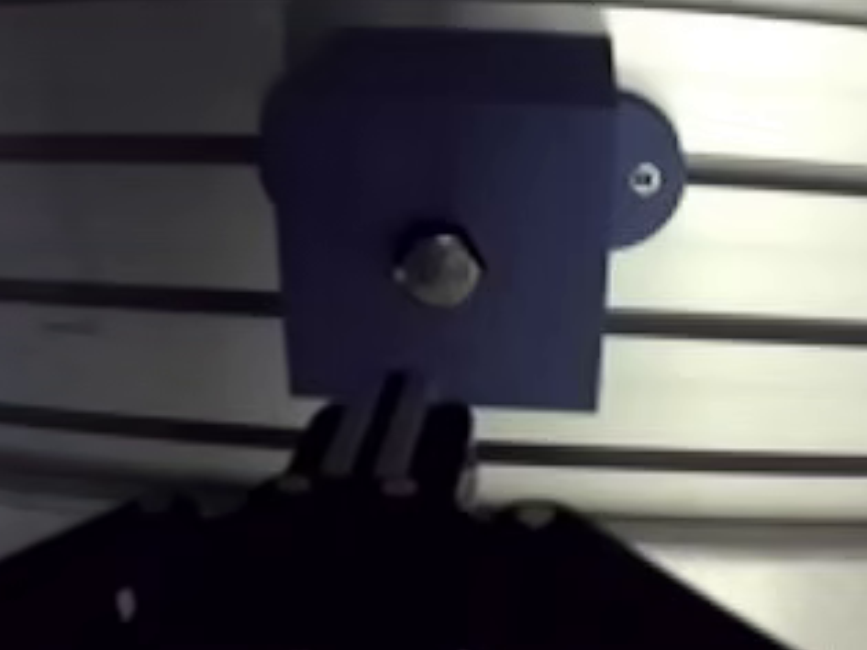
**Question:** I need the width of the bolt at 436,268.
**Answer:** 17 millimeters

